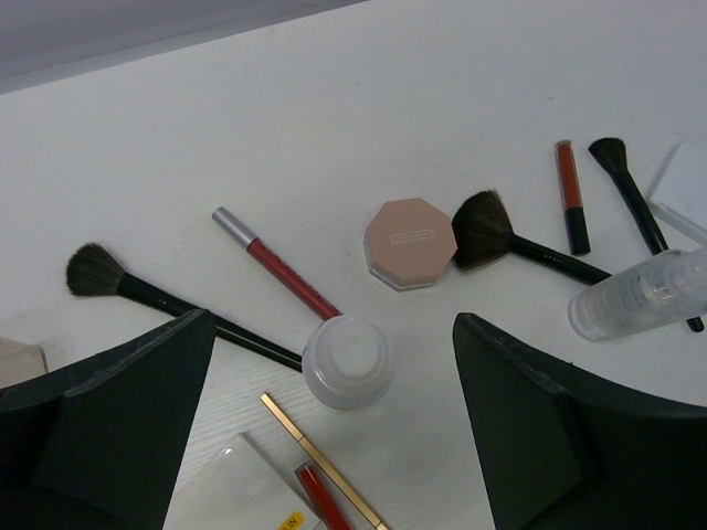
In the left-right direction, the white bottle seen at x=661, y=292 is displaced from the claw by 18.2 cm right.
The left/right displacement of the long brush seen at x=94, y=273 relative to the tool tip is 17.7 cm left.
Depth-wise, along the approach, the white bottle seen at x=661, y=292 lies in front of the fingers by 6.4 cm.
